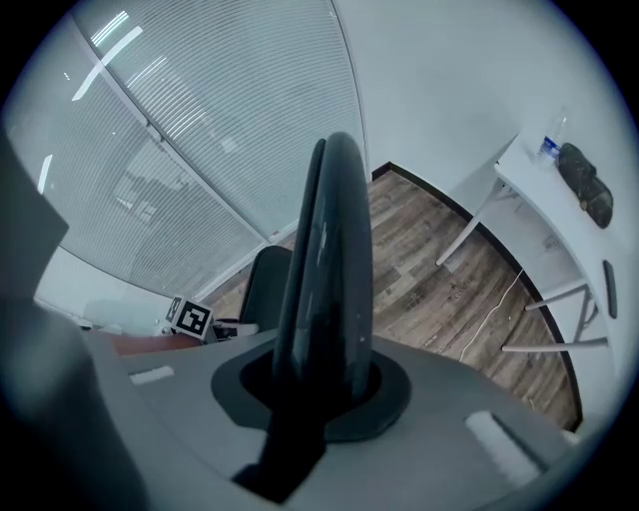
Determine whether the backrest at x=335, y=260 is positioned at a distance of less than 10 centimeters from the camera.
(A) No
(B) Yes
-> B
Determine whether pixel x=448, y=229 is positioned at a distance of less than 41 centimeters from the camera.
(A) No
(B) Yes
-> A
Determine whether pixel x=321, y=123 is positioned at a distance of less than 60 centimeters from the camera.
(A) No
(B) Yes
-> A
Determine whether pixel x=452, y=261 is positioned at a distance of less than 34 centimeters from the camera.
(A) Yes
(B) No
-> B
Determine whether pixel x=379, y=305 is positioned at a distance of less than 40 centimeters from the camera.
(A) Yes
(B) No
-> B
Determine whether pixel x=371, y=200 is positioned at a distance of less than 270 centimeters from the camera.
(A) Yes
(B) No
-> A
